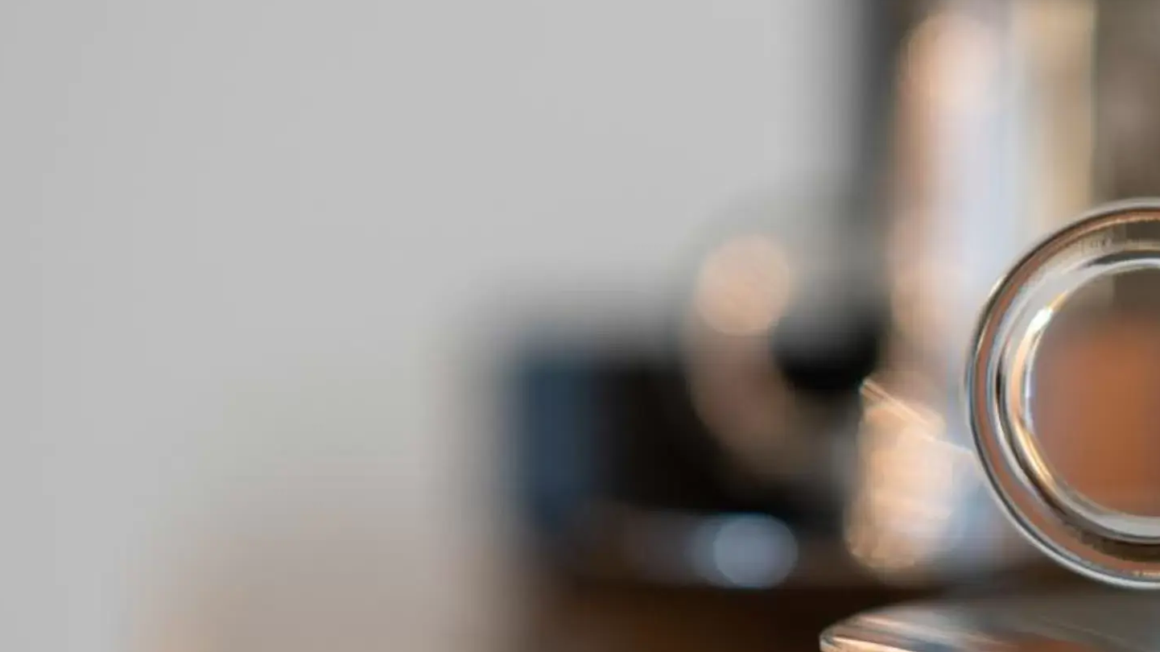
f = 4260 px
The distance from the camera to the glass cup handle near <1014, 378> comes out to 0.415 meters.
